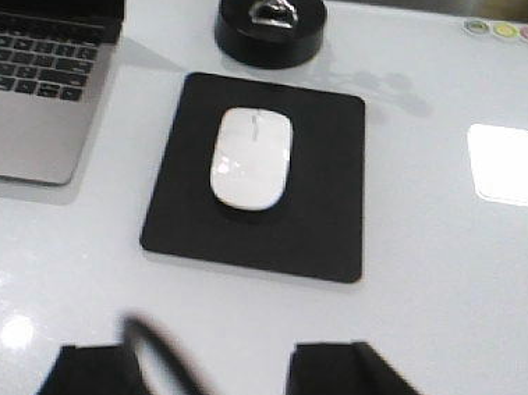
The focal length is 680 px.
The span of the white mouse from edge to edge is 0.059 meters.
The white mouse is at a depth of 0.534 meters.
